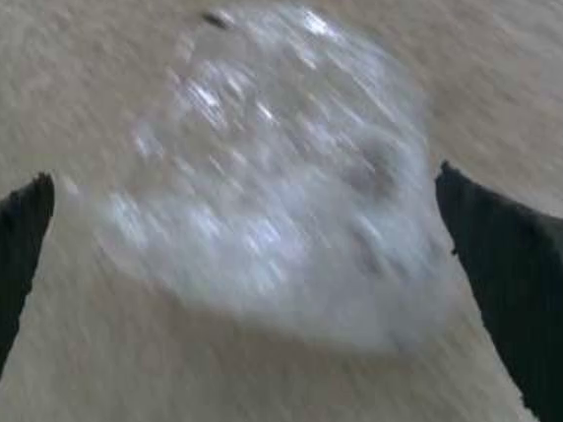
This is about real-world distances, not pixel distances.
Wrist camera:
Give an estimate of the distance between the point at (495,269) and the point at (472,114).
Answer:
Straight line: 6.2 inches.
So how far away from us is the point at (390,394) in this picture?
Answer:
That's 9.3 inches.
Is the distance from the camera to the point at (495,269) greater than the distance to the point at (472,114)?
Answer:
no
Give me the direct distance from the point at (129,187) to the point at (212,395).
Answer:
Around 3.5 inches.
